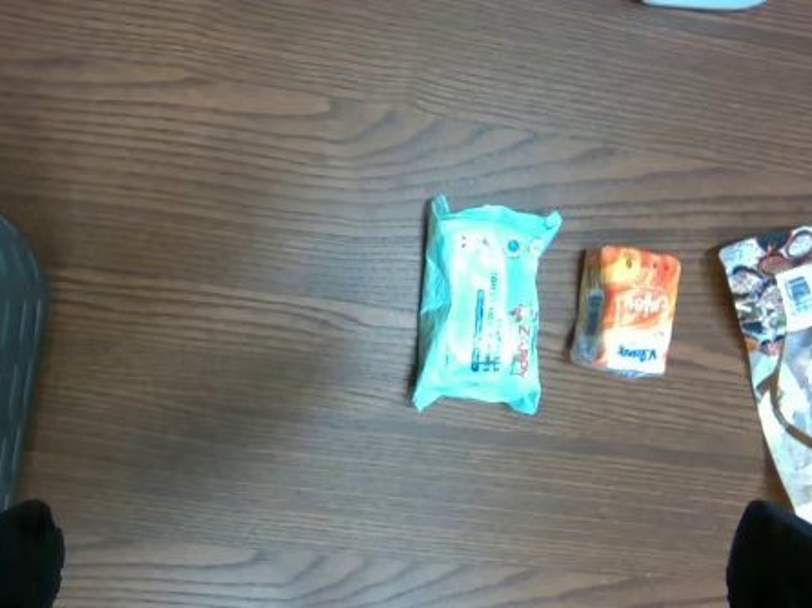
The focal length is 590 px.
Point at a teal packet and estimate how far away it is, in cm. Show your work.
Location: (490, 239)
Endpoints: (472, 397), (497, 205)
Apparent span = sqrt((497 - 472)^2 + (397 - 205)^2) = 194 px
Real span: about 11.6 cm
Distance = focal length * real span / apparent span = 590 * 11.6 / 194 = 35.3 cm
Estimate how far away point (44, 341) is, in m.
0.35
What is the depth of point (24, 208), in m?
0.35
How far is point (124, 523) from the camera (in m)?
0.36
